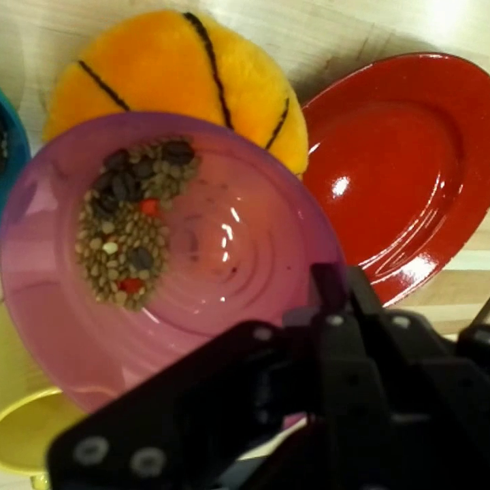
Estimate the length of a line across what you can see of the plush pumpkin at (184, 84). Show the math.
True size ≈ 11.6 cm
Edge pixels: (65, 69), (297, 100)
Size in the image = √((297 - 65)² + (100 - 69)²) = 234 px
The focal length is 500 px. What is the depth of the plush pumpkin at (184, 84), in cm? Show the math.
Distance = focal length · true size / size in the image = 500 · 11.6 / 234 = 24.8 cm
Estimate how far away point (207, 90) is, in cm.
22.7
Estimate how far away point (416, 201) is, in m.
0.44
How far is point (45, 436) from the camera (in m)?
0.32
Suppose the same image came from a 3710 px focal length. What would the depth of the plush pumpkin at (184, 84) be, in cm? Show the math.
Distance = focal length · true size / size in the image = 3710 · 11.6 / 234 = 183.9 cm
